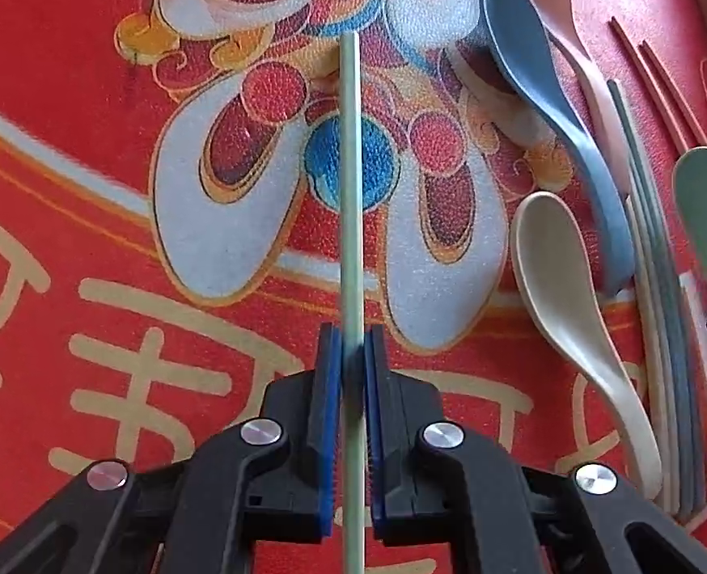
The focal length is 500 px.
The camera sees the point at x=531, y=399 at a depth of 176 millimeters.
The camera depth at the point at x=96, y=377 is 135 millimeters.
In camera coordinates, the point at x=325, y=277 has a depth of 161 millimeters.
The picture puts the point at x=301, y=442 at a depth of 85 millimeters.
The point at x=277, y=335 has a depth from the camera of 154 millimeters.
